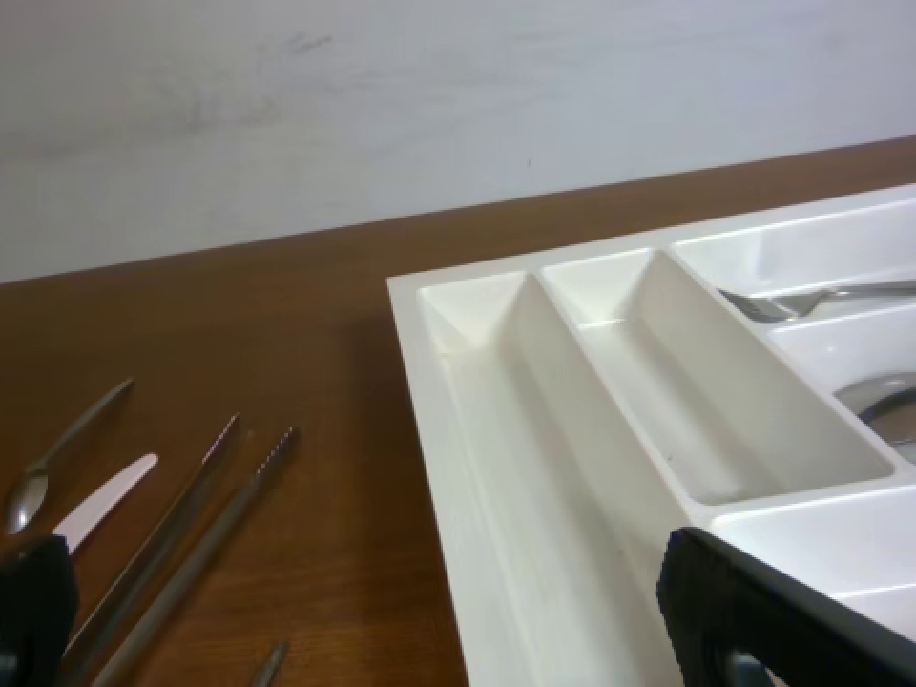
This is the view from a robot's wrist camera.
Can you tell how far the tray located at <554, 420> is from the camera? Answer in a sentence.
In camera coordinates, the tray has a depth of 35.2 centimetres.
Where is the tray left-right relative to the gripper fingers, and how far? Answer in a sentence.
Taken left-right from the claw, the tray is located 10.3 centimetres right.
can u tell if the spoon located at <915, 407> is left or right of gripper
Answer in a sentence.
From the hand's current position, the spoon located at <915, 407> is to the right.
Is the metal utensil located at <29, 493> further left than the gripper is? Yes or no?
Yes
How far must the jaws travel forward to reach the level of the spoon located at <915, 407>? Answer in a sentence.
In the pointing direction, the distance still to close between the jaws and the spoon located at <915, 407> is 19.0 centimetres.
What's the depth to the metal utensil located at <29, 493>? Answer in a sentence.
From the lens, the metal utensil located at <29, 493> is about 35.7 centimetres away.
